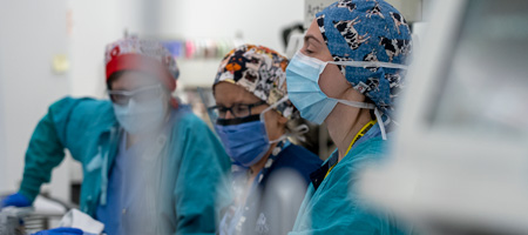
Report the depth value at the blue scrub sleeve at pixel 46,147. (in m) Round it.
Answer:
2.5
